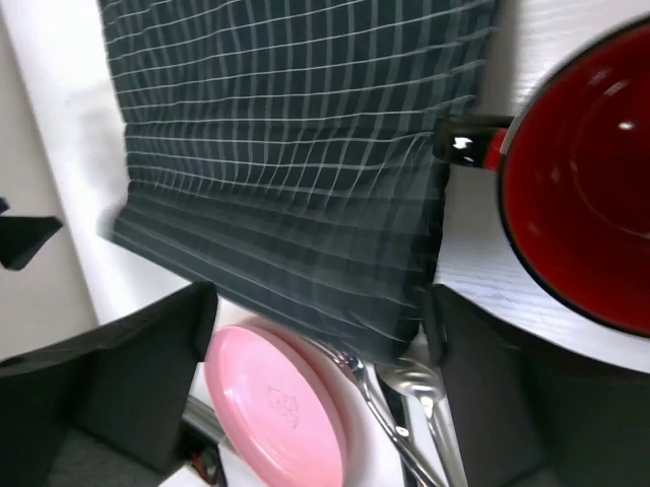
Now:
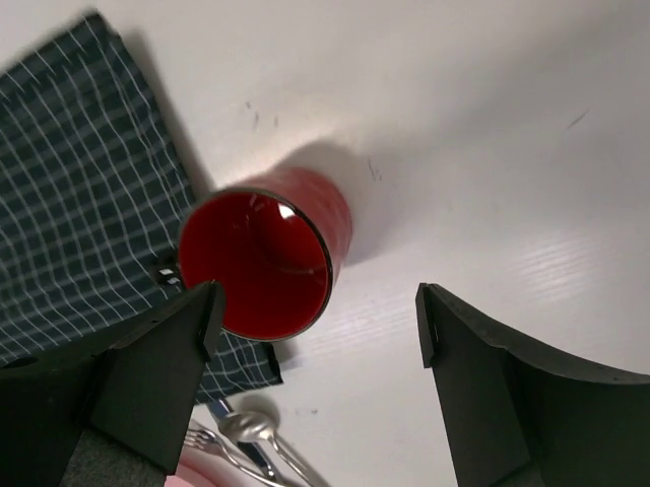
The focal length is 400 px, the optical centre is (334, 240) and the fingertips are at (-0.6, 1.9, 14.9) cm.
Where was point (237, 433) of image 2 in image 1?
[393, 378]
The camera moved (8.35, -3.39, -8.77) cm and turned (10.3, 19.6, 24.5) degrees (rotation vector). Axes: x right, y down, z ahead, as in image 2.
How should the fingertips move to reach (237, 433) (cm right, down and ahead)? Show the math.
In image 1: (393, 378)
Lens distortion: small
With the camera's turn undone = (393, 378) rotated by (-10.3, -19.6, -24.5) degrees = (330, 449)
Parallax in x = 330 - 237 = 93 px
Pixels from centre = 330 - 334 = -4 px
Depth = (focal length * move right - pixels from centre * move ahead) / parallax = (400 * 8.35 - (-4) * (-8.77)) / 93 = (3340 - 35.08) / 93 = 3304.92 / 93 = 35.5 cm
Right of the camera: about -8.7 cm
Down from the camera: about 17.3 cm
From the fingertips = (right, down, depth) - fingertips = (-8.7, 17.3, 35.5) - (-0.6, 1.9, 14.9) = (-8.1, 15.4, 20.6) cm
Would closing now pinch that exact spot? no
